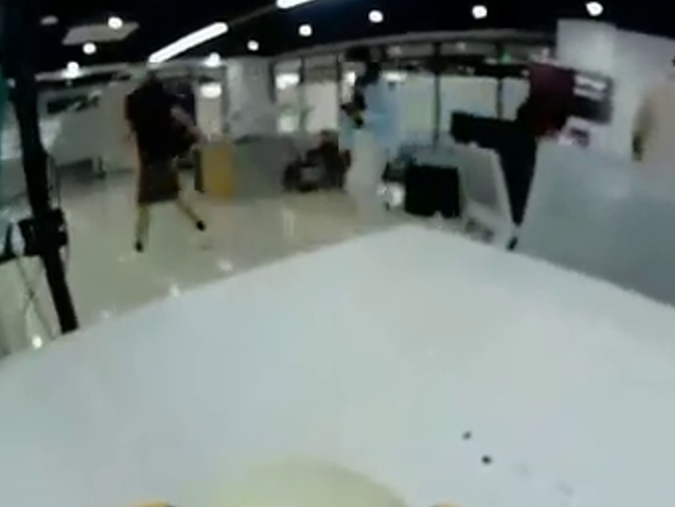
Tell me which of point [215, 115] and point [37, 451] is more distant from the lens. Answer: Point [215, 115].
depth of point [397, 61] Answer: 19.3 ft.
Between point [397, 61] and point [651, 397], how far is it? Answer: 20.7 ft.
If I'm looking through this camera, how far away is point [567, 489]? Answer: 0.9 ft.
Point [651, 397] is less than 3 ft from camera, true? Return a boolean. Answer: True
